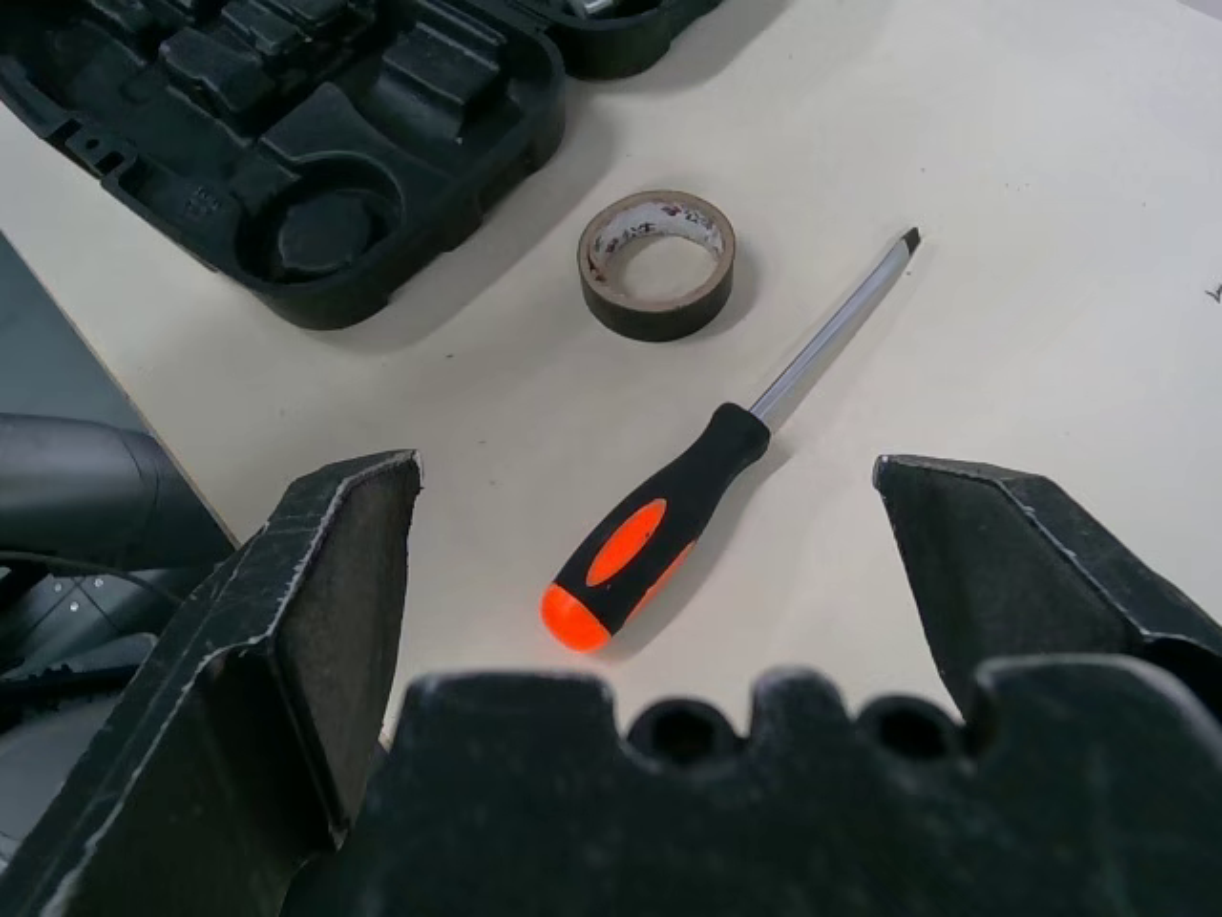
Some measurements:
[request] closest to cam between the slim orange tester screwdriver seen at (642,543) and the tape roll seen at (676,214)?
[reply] Going with the slim orange tester screwdriver.
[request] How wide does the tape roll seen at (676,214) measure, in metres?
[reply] It measures about 0.049 metres.
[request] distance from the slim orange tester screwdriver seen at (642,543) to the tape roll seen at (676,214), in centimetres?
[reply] It's about 12.1 centimetres.
